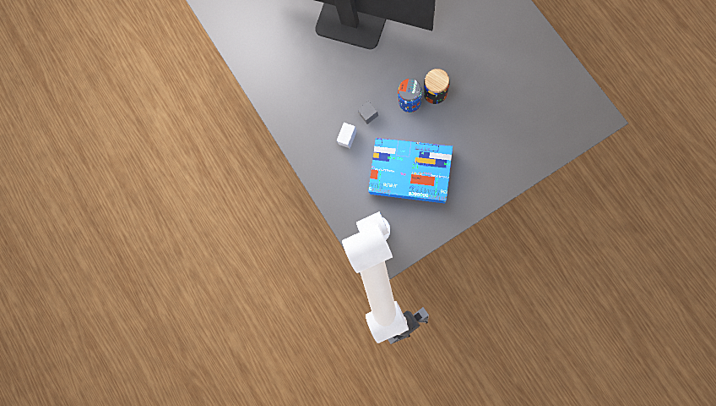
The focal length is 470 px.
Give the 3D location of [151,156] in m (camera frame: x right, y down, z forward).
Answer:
(-0.991, -0.225, 2.239)

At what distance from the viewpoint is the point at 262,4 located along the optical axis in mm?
1600

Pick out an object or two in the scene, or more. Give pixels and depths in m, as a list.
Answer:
- jar (409,96): 1.381 m
- box (410,170): 1.412 m
- cube (367,112): 1.466 m
- block (346,135): 1.460 m

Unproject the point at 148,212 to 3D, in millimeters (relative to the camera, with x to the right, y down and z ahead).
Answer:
(-994, 46, 2209)

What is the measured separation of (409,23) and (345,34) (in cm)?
22.4

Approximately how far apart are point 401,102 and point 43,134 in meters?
1.92

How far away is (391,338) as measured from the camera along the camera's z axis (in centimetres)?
116.2

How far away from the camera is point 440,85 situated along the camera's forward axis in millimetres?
1382

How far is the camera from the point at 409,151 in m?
1.42

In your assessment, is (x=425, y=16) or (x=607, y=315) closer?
(x=425, y=16)

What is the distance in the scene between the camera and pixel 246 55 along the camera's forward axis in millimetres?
1586

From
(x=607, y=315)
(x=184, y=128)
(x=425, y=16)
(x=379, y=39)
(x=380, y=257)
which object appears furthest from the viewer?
(x=184, y=128)

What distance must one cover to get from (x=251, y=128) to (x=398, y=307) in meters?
1.45

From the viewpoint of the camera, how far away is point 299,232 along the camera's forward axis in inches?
83.17

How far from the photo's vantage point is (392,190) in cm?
141.2

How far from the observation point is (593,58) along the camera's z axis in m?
2.04

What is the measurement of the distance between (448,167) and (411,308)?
2.744 ft

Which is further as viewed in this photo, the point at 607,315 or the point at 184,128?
the point at 184,128
